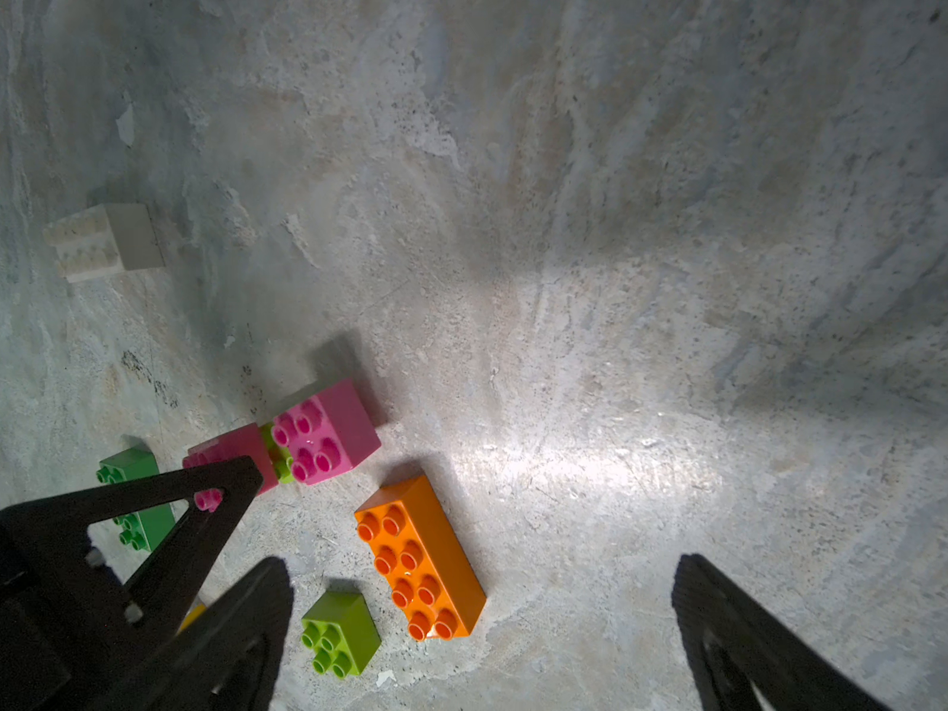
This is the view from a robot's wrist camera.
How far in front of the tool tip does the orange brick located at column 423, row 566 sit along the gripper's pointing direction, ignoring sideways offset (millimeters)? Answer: 54 millimeters more.
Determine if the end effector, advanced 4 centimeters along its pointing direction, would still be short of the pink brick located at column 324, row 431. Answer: Yes.
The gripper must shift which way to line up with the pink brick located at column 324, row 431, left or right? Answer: That's left.
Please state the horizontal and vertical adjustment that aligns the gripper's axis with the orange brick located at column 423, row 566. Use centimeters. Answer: Shift 2 centimeters to the left and 7 centimeters down.
